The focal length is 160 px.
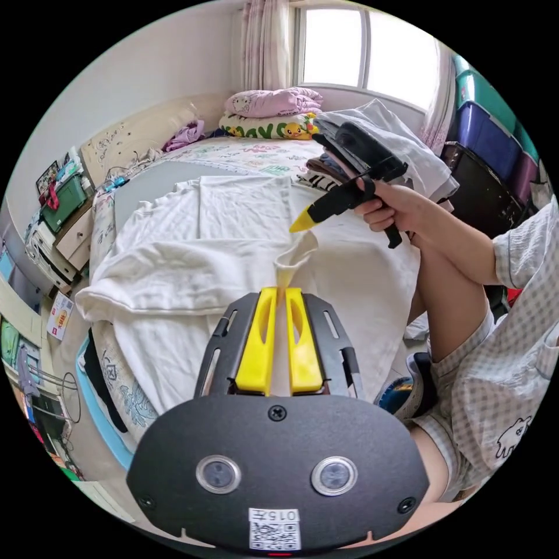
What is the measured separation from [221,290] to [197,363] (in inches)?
4.08

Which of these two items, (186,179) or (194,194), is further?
(186,179)

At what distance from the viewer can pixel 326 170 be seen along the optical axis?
0.433 m

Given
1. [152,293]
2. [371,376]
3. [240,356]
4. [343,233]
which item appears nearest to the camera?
[240,356]

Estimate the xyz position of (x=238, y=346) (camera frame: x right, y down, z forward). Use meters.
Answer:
(-0.021, 0.030, 0.074)

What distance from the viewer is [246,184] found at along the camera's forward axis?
39.7 cm

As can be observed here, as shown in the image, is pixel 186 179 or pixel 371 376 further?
pixel 186 179

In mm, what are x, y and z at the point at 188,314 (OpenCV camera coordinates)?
(-131, 42, 206)

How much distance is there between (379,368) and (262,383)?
0.652 ft

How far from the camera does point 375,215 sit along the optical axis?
199 millimetres

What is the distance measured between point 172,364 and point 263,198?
1.225 ft

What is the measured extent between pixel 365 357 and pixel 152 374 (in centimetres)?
28.7

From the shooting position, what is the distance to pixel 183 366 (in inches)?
6.58

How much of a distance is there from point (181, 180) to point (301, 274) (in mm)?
658

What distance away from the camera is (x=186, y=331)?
0.193 metres

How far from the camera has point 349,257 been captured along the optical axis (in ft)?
0.851

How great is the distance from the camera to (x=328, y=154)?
40.0 centimetres

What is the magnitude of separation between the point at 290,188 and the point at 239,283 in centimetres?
29.1

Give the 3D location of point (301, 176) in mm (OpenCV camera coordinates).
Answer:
(64, -347, 461)

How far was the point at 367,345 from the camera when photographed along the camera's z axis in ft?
0.624

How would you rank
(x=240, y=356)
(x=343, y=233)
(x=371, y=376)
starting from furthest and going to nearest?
1. (x=343, y=233)
2. (x=371, y=376)
3. (x=240, y=356)

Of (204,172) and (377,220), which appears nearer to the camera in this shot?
(377,220)

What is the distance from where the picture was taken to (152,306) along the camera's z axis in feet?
0.696
